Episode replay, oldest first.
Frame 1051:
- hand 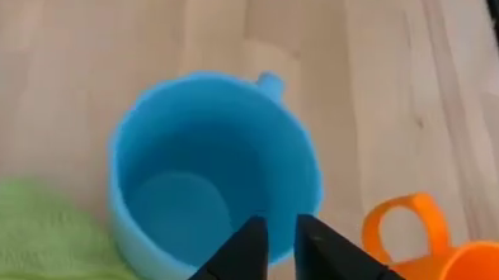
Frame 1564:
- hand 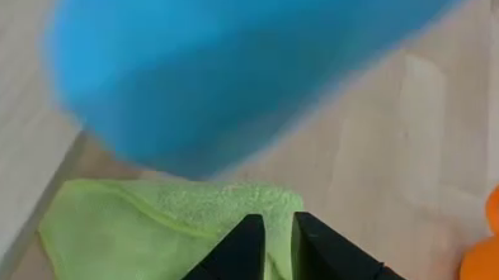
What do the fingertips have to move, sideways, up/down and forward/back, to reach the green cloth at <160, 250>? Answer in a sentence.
I'd say 0.064 m left, 0.093 m down and 0.137 m forward.
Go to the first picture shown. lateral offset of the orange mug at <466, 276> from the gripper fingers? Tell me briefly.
Probably 0.113 m right.
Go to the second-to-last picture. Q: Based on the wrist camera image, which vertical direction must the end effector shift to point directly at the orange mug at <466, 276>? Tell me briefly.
Direction: down.
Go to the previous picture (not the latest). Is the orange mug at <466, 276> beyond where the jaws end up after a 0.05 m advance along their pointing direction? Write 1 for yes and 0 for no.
1
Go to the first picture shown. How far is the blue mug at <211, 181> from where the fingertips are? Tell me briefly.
Looks like 0.145 m.
